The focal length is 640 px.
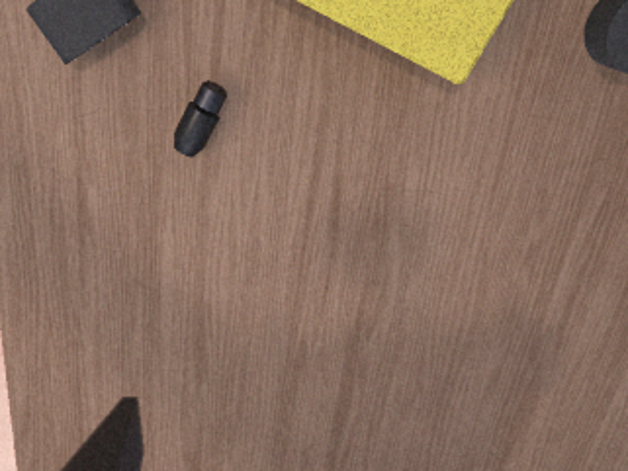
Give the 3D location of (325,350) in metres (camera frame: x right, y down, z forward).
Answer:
(0.007, 0.074, 0.408)

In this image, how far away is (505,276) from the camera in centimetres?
39.7

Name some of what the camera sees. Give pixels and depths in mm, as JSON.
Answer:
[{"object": "charger", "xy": [79, 2], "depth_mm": 296}, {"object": "plug", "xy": [200, 120], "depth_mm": 326}]

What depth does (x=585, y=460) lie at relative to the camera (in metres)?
0.462

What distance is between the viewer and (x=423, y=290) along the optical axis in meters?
0.396

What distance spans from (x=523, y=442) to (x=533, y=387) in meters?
0.047

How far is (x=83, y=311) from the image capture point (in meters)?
0.383

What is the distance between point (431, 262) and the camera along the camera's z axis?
38.9 centimetres

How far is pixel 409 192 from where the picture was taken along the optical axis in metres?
0.370

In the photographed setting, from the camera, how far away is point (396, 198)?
1.217 feet

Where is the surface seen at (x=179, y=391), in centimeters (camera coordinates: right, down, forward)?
(-8.9, 10.3, 41.2)

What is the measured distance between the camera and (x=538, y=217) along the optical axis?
15.09 inches
